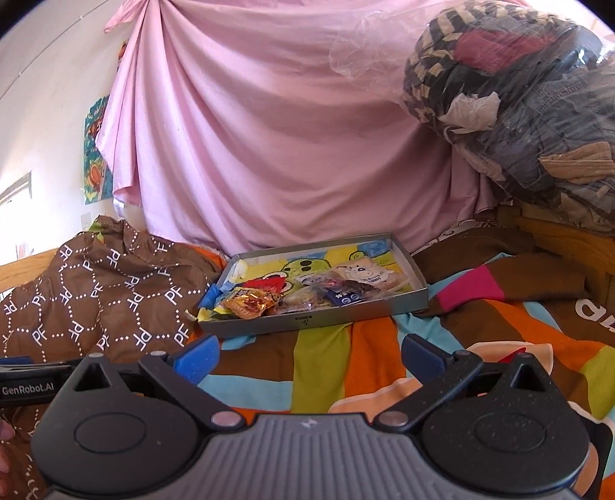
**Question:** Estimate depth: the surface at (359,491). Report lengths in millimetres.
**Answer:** 37 millimetres

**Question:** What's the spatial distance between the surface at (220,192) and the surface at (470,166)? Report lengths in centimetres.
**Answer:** 57.4 centimetres

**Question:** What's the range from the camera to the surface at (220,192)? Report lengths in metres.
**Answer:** 0.625 metres

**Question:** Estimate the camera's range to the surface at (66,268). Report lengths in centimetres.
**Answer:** 39.3 centimetres

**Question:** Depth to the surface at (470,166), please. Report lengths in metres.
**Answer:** 0.537 metres

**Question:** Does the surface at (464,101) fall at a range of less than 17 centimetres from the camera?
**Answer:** nope

